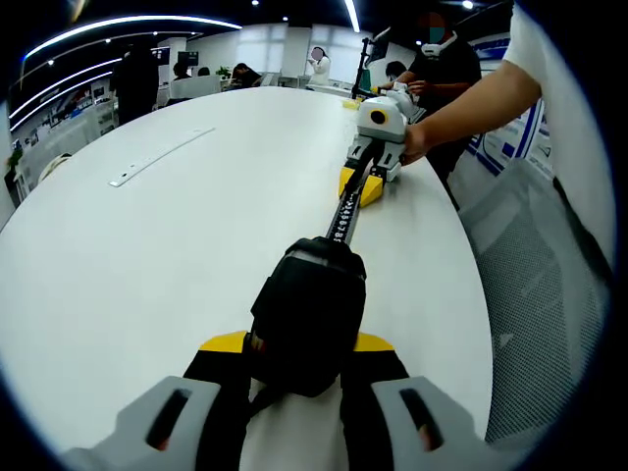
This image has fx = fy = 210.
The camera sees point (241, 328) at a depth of 13.9 cm.
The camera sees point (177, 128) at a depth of 43.8 cm.
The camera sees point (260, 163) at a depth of 31.7 cm.
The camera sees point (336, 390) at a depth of 11.6 cm.
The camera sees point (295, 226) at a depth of 22.3 cm.
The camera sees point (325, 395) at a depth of 11.2 cm.
